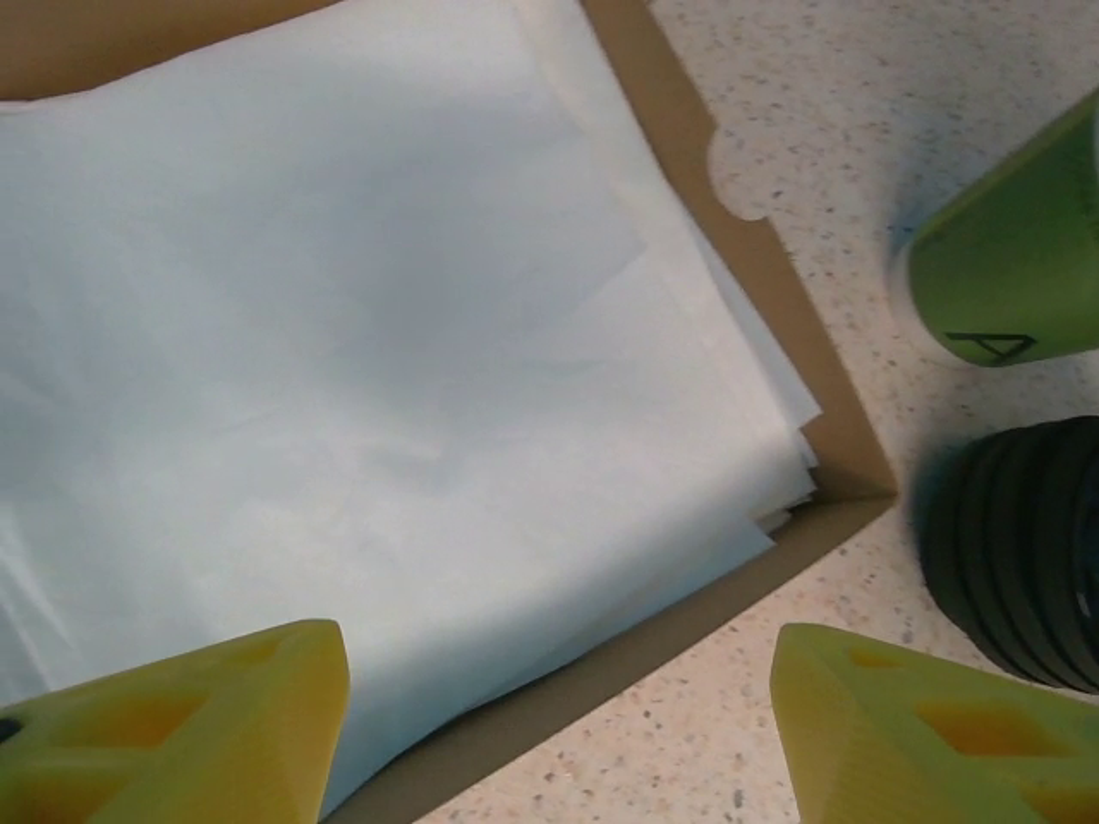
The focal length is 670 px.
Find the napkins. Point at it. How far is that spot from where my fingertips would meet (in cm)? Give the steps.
Where the fingertips would meet: pixel (558, 656), depth ~ 9.3 cm
Napkins: pixel (344, 344), depth ~ 19.2 cm
Ahead = object depth - fingertip depth = 19.2 - 9.3 = 9.9 cm
Right of the fingertips ~ -6.0 cm
Down from the fingertips ~ -5.3 cm
Straight-line distance = sqrt(ahead**2 + right**2 + down**2) = sqrt(9.9**2 + (-6.0)**2 + (-5.3)**2) = 12.7 cm
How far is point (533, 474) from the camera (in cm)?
19.9
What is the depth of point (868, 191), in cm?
27.6
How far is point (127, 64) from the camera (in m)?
0.187
